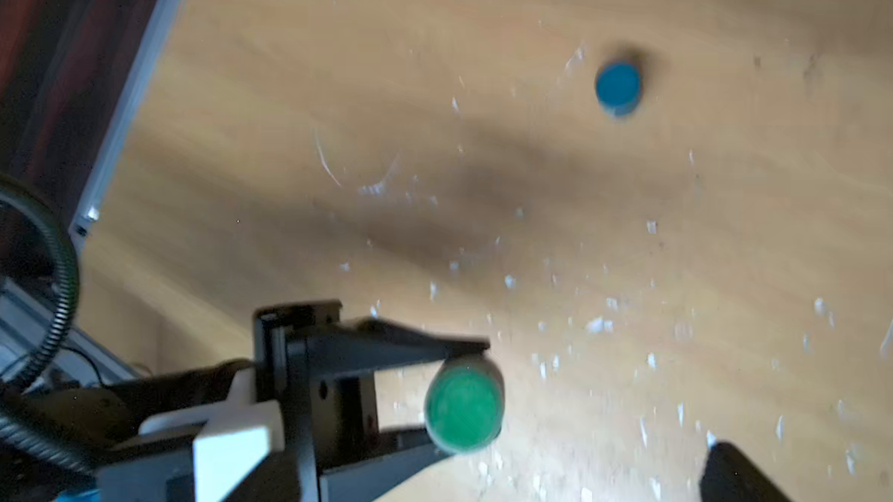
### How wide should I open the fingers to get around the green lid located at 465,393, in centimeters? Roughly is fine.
3 cm

